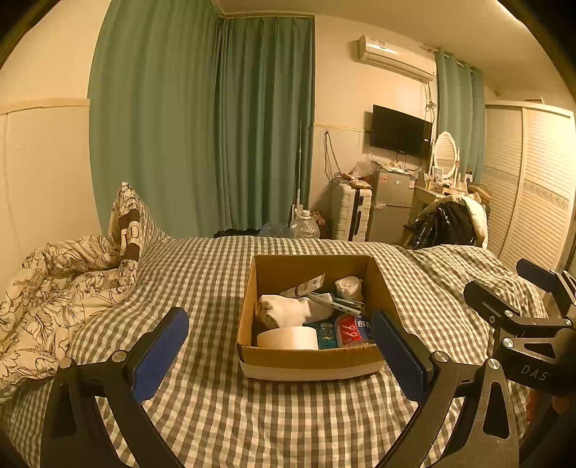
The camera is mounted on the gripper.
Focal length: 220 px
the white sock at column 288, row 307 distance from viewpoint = 13.3 in
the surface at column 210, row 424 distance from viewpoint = 8.2 in
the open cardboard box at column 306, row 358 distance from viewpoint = 9.3 in
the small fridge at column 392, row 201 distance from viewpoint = 68.8 in
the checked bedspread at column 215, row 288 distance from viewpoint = 18.2 in
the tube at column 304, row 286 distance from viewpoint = 14.8 in
